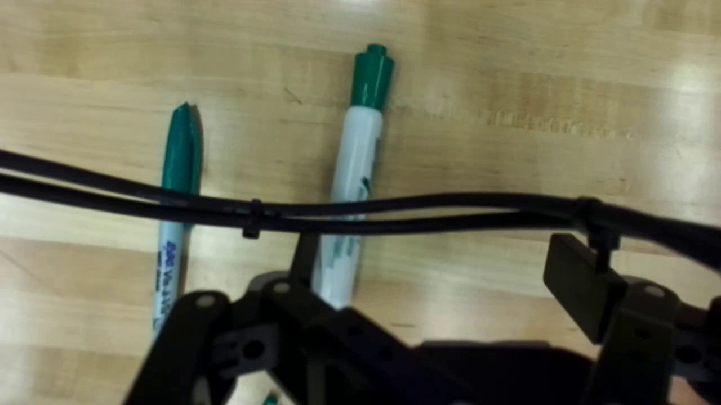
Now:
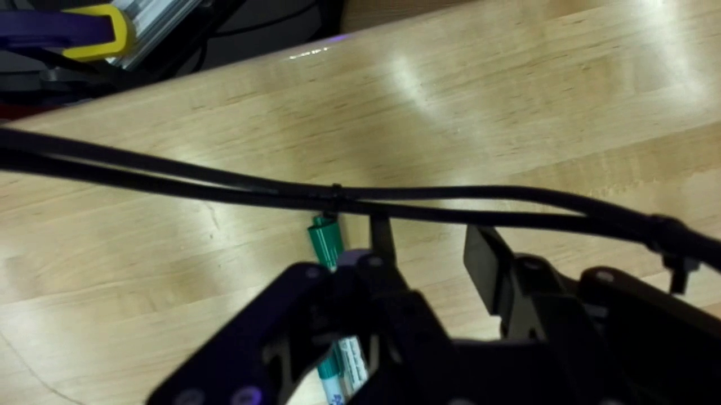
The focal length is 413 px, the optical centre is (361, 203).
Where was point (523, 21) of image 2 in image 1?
out of view
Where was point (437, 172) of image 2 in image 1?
[383, 30]
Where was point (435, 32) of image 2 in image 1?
out of view
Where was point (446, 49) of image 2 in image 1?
out of view
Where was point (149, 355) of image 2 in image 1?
out of view
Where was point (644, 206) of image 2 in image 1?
[607, 162]
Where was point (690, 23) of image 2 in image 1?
out of view
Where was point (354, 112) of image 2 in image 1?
out of view
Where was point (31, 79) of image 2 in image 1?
out of view
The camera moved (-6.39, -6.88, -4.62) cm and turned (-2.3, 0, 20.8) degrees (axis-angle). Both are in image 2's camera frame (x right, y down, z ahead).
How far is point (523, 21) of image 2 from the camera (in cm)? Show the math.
Match in image 1: out of view, so can't triangulate
Estimated depth ≈ 22.8 cm
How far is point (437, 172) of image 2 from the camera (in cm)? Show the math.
Match in image 1: (383, 30)
Lens distortion: small
Without the rotation = (383, 30) rotated by (2.3, 0, -20.8) degrees = (316, 14)
Shift in y = 14 - 172 = -158 px
Pixels from centre = 14 - 203 = -189 px
Depth = (focal length · move down - pixels from centre · move ahead) / shift = (413 · (-6.88) - (-189) · (-4.62)) / (-158) = (-2841.44 - 873.18) / (-158) = -3714.62 / (-158) = 23.5 cm
